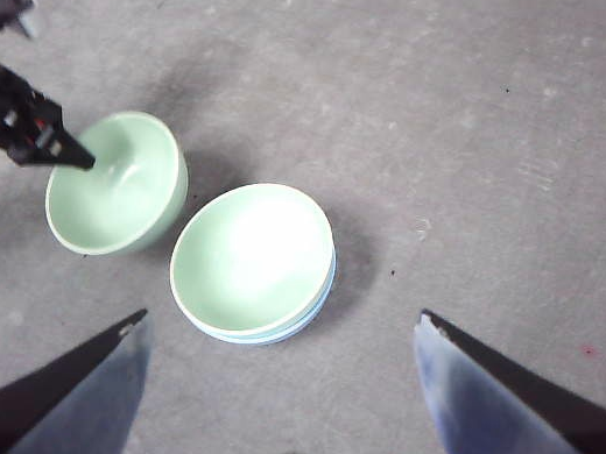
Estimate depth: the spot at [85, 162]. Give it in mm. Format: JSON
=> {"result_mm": 486}
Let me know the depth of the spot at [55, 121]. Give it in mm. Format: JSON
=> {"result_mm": 436}
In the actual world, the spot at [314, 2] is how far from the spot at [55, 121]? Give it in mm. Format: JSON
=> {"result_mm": 372}
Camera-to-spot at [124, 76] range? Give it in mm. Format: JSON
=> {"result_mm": 643}
